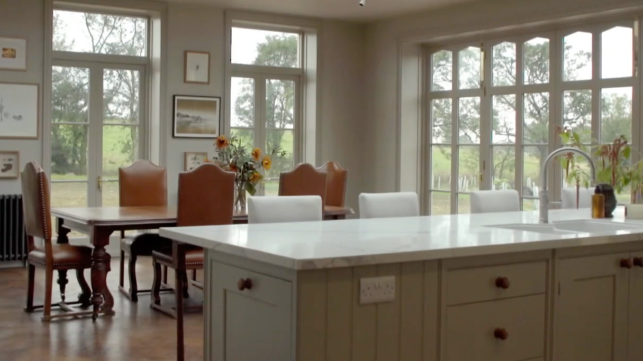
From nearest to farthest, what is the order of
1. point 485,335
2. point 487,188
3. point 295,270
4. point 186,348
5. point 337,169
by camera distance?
1. point 295,270
2. point 485,335
3. point 186,348
4. point 337,169
5. point 487,188

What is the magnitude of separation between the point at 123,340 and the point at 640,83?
5143 millimetres

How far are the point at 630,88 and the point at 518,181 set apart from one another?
1.55 metres

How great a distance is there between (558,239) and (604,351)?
601mm

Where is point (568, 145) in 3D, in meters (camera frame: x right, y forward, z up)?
(2.41, 7.49, 0.35)

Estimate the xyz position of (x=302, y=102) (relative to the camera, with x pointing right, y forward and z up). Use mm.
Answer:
(-237, 9583, 988)

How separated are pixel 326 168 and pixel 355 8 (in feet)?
7.74

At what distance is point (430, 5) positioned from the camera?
849cm

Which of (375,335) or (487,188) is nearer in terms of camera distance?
(375,335)

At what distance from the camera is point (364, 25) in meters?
9.75

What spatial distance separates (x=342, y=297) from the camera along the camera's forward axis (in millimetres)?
2498

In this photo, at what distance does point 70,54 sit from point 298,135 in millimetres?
3013

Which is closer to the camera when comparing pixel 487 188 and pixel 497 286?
pixel 497 286

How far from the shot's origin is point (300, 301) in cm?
240

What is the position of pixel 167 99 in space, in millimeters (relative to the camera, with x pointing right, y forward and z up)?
(-1714, 8341, 901)

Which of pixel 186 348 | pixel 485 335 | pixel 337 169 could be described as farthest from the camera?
pixel 337 169

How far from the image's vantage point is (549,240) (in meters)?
3.00

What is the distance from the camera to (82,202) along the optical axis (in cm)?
819

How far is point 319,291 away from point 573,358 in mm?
1301

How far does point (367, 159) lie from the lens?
385 inches

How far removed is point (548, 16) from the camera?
750 cm

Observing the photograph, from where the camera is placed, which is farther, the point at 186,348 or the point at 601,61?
the point at 601,61

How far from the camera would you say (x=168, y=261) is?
5.40 m
